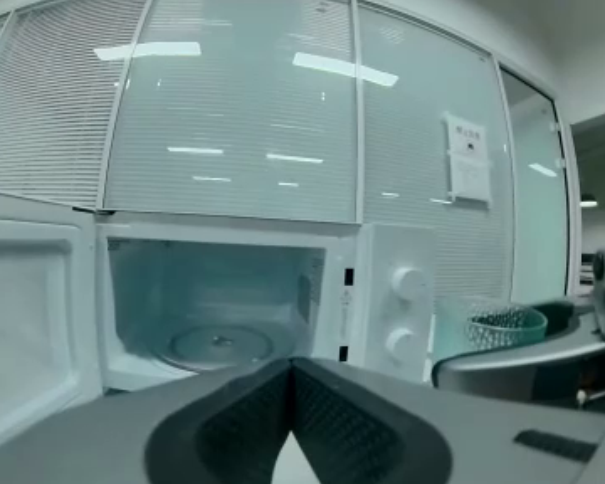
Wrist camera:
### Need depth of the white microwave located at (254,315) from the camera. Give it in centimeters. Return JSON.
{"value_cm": 55.4}

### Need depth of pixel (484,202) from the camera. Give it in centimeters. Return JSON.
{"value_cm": 125.5}

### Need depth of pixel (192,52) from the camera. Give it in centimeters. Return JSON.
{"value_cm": 92.6}

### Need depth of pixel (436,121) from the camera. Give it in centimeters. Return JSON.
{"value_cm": 118.2}

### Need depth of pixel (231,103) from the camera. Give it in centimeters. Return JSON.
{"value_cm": 96.4}

